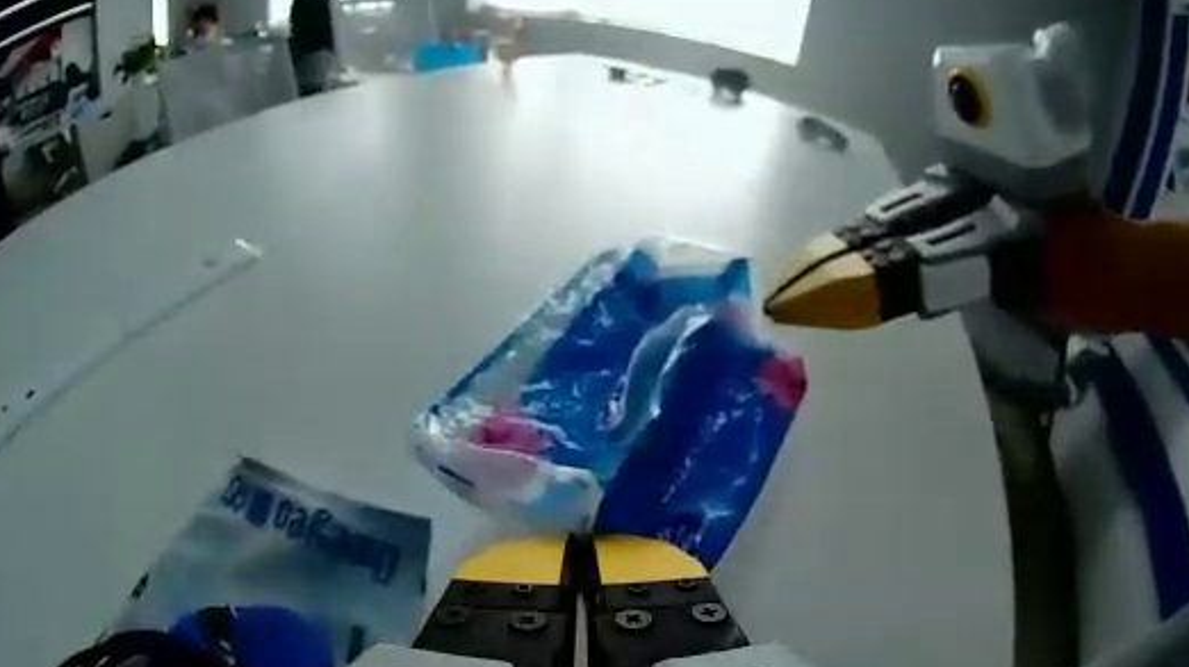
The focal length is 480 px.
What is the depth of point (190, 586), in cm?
12.6
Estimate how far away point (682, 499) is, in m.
0.132
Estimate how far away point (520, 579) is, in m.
0.089
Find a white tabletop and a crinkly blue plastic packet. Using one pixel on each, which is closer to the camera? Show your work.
White tabletop: pixel (315, 244), depth ≈ 35.3 cm
Crinkly blue plastic packet: pixel (618, 388), depth ≈ 15.4 cm
Compare the depths: 15.4 < 35.3
Closer: crinkly blue plastic packet
